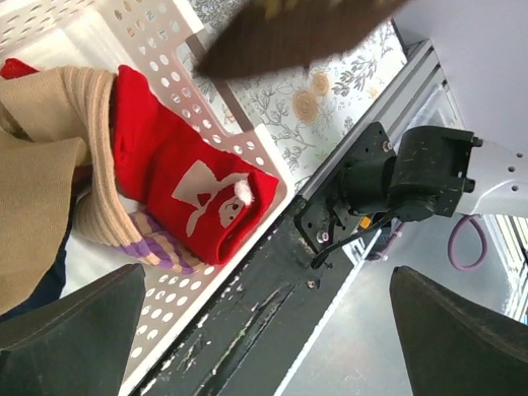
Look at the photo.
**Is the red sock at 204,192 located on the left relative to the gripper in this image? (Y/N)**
Y

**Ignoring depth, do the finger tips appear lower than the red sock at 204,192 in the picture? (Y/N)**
Y

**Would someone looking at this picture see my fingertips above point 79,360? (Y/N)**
Y

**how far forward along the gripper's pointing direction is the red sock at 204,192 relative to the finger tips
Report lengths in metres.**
0.153 metres

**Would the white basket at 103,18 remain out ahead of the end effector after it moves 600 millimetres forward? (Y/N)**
N

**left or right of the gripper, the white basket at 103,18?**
left

